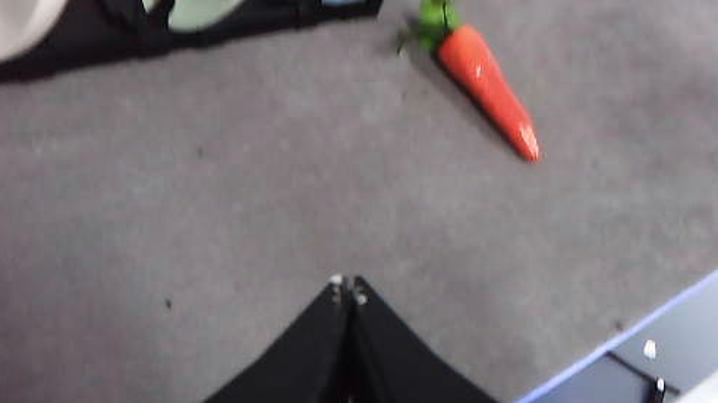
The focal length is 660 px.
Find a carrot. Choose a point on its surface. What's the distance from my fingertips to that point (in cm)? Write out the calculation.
Where the fingertips would meet: pixel (347, 299), depth ≈ 13.3 cm
Carrot: pixel (462, 50), depth ≈ 59.0 cm
Forward = object depth - fingertip depth = 59.0 - 13.3 = 45.7 cm
Right of the fingertips ≈ 10.1 cm
Down from the fingertips ≈ -12.9 cm
Total distance = √(forward² + right² + down²) = √(45.7² + 10.1² + (-12.9)²) = 48.5 cm
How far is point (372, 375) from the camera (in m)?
0.093
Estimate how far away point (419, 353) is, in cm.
9.8
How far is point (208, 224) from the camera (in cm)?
44.0
